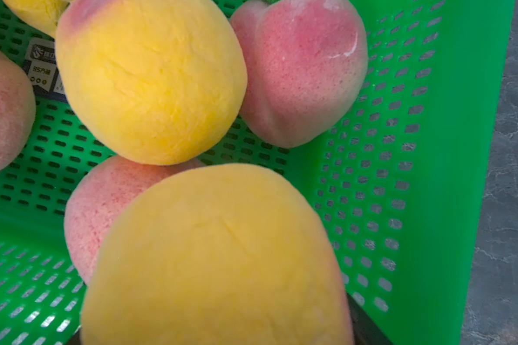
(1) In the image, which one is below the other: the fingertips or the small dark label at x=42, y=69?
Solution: The fingertips
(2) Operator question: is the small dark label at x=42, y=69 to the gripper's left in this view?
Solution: Yes
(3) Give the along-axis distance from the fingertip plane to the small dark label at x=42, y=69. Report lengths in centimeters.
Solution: Around 12.8 cm
